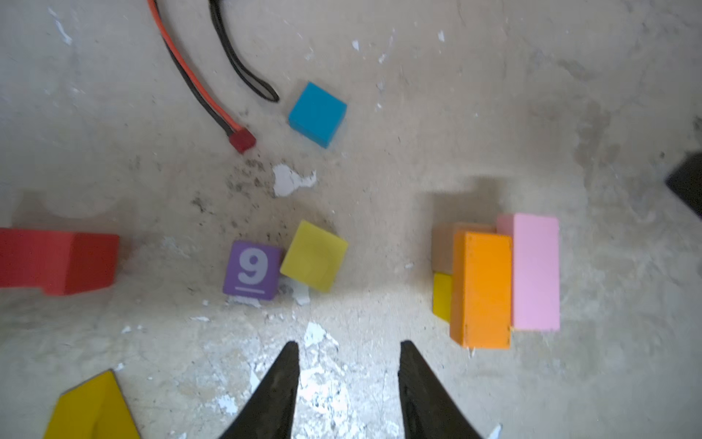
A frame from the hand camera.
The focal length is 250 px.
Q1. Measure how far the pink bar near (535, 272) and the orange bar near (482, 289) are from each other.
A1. about 0.034 meters

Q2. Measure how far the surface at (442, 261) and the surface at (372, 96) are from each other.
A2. about 0.123 meters

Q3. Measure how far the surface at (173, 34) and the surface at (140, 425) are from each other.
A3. about 0.234 meters

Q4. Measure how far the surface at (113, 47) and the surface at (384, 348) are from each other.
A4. about 0.262 meters

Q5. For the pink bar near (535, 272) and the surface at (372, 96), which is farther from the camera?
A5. the surface at (372, 96)

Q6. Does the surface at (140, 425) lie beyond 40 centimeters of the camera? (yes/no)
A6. no

